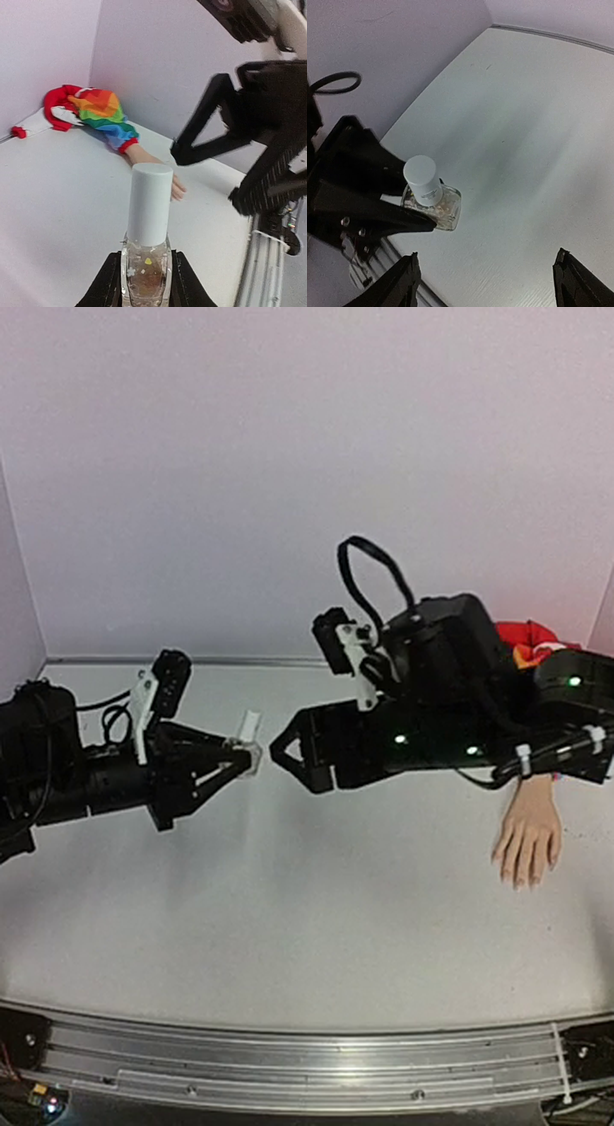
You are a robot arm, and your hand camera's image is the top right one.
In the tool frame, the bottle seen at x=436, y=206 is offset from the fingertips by 31 millimetres to the left, 7 millimetres up and 34 millimetres forward.
